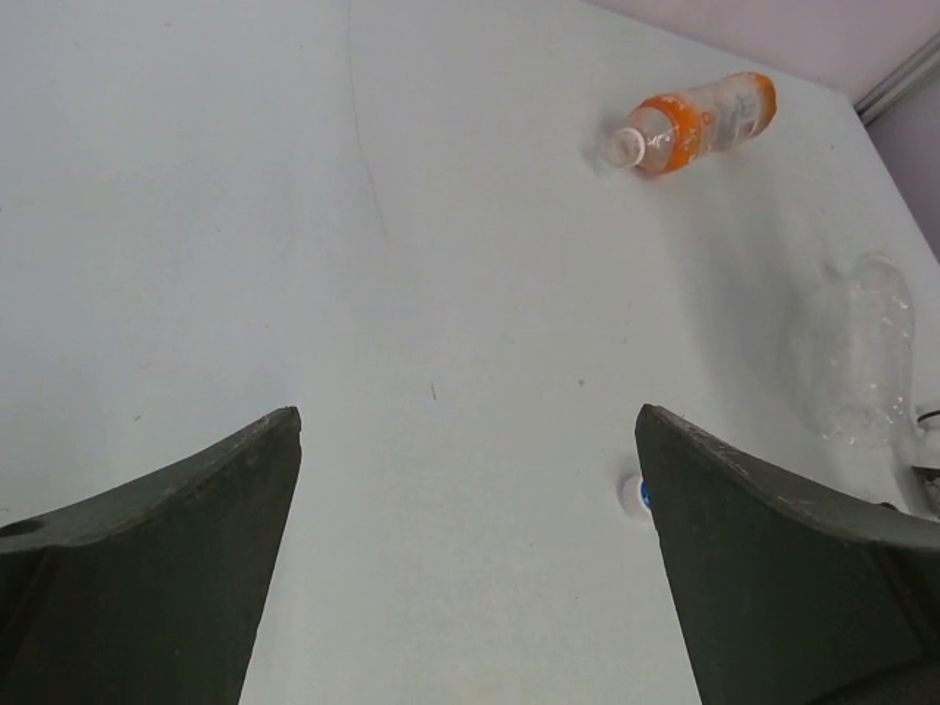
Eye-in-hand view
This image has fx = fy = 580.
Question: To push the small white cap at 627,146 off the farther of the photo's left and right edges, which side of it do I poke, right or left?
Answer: right

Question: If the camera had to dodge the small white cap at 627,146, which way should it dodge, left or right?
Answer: left

